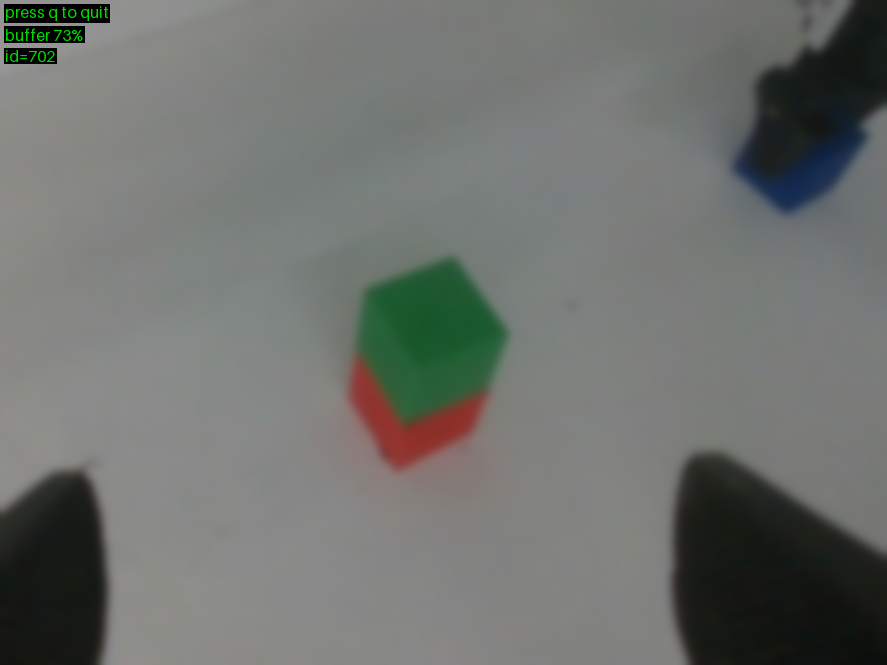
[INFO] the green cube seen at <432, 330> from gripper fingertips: 302 mm.
